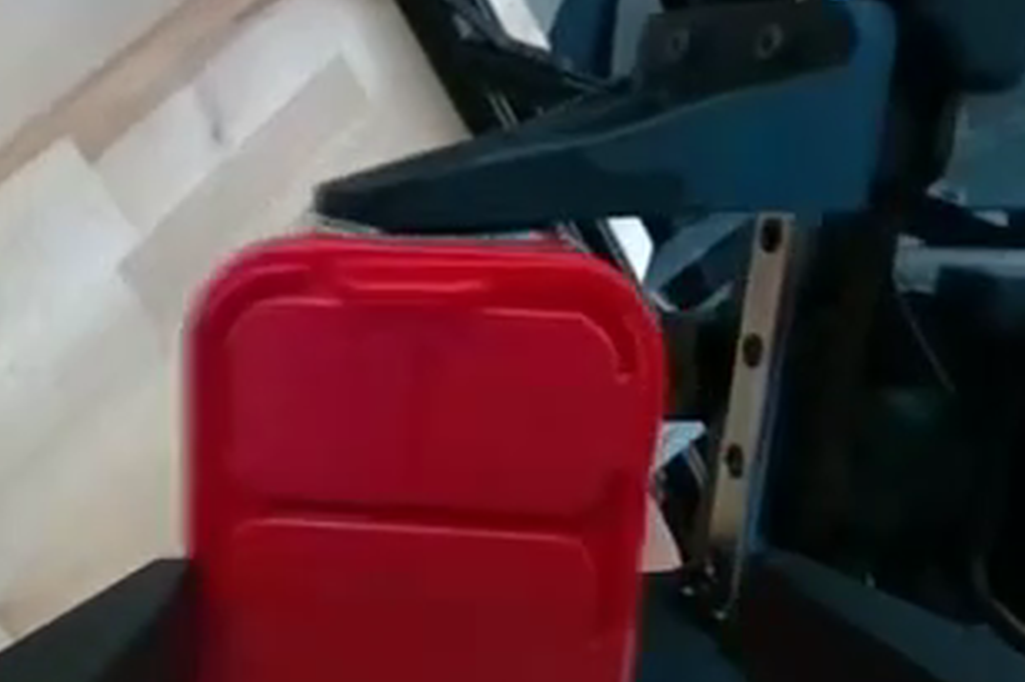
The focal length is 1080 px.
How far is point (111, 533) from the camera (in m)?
0.343
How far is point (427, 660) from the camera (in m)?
0.109
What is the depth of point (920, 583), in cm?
17.6
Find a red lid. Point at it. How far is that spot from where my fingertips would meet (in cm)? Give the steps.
Where the fingertips would meet: at (478, 598), depth ≈ 11.0 cm
Red lid: at (420, 520), depth ≈ 10.6 cm
Ahead = object depth − fingertip depth = 10.6 − 11.0 = -0.4 cm
Right of the fingertips ≈ -0.6 cm
Down from the fingertips ≈ -0.8 cm
Total distance = √(ahead² + right² + down²) = √((-0.4)² + (-0.6)² + (-0.8)²) = 1.1 cm
